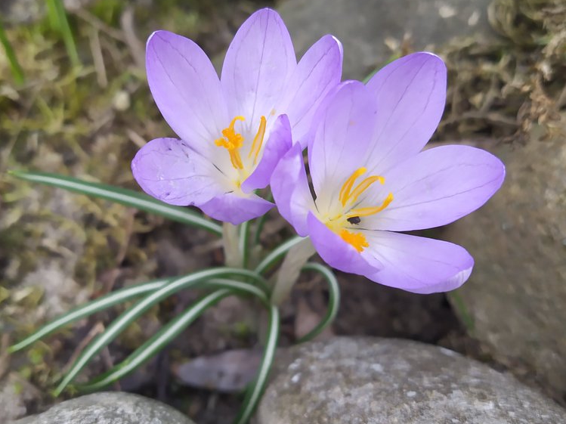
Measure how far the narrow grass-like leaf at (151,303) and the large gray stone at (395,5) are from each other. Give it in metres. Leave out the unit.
0.118

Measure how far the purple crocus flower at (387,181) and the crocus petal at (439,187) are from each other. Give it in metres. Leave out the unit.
0.013

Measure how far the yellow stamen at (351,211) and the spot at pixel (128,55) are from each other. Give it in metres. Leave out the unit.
0.124

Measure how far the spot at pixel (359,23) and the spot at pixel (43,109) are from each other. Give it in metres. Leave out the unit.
0.104

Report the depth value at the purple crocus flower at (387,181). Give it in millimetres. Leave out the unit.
184

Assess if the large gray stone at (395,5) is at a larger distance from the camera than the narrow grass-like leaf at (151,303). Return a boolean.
True

